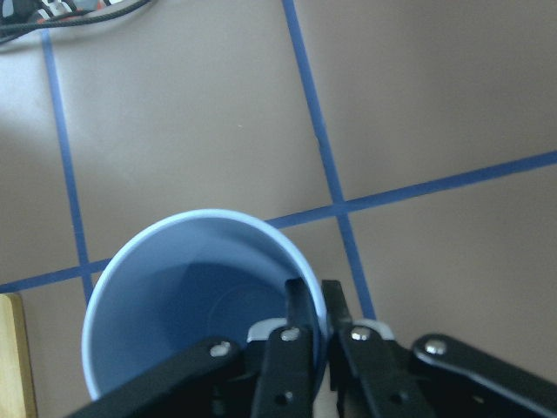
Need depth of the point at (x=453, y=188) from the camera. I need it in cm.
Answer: 32.0 cm
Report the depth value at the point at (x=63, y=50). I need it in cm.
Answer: 38.9 cm
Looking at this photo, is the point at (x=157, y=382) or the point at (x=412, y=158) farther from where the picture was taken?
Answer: the point at (x=412, y=158)
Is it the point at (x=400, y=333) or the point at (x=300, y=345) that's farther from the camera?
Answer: the point at (x=400, y=333)
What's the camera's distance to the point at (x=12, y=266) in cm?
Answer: 38.0 cm
